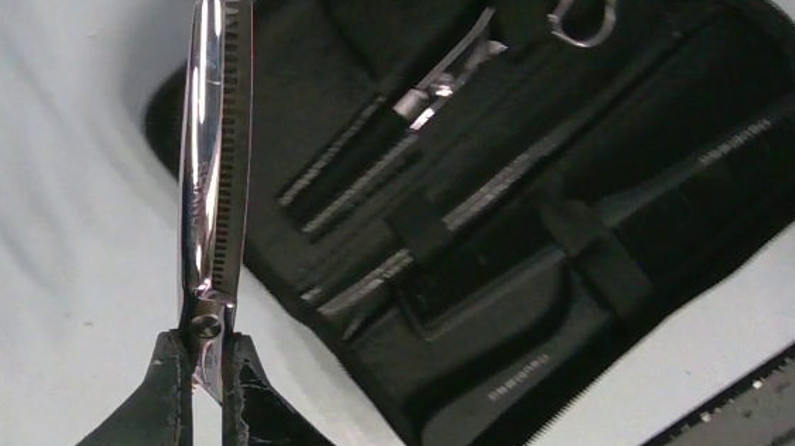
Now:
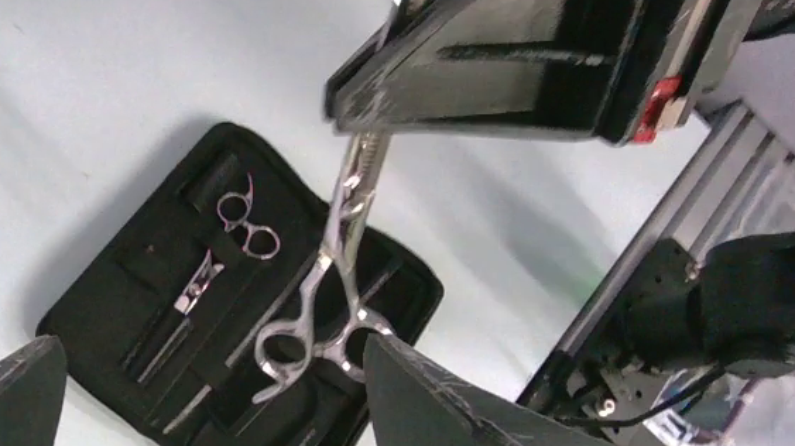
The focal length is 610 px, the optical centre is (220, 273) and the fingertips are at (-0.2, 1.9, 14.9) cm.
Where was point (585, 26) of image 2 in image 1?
out of view
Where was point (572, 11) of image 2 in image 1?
out of view
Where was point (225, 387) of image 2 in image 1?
[434, 262]
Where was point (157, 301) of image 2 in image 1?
[369, 92]
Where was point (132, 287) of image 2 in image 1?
[333, 56]
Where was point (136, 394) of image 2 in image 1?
[293, 249]
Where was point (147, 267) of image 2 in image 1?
[371, 21]
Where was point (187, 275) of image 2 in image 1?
[435, 53]
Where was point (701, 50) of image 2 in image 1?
out of view
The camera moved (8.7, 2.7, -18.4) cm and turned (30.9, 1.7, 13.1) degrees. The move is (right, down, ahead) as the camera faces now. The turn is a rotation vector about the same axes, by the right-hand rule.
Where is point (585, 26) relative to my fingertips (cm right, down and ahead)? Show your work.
In image 1: out of view, so can't triangulate
Depth by eye ≈ 17.6 cm
Right of the camera ≈ 10.7 cm
Down from the camera ≈ -7.2 cm
Offset = (right, down, depth) - fingertips = (10.7, -7.2, 17.6) - (-0.2, 1.9, 14.9) = (10.9, -9.1, 2.7) cm
Between the fingers? no
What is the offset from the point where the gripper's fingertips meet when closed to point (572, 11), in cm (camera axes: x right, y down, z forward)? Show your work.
In image 1: out of view, so can't triangulate
Depth by eye ≈ 17.4 cm
Right of the camera ≈ 10.2 cm
Down from the camera ≈ -7.6 cm
Offset = (right, down, depth) - fingertips = (10.2, -7.6, 17.4) - (-0.2, 1.9, 14.9) = (10.4, -9.5, 2.5) cm
Between the fingers? no
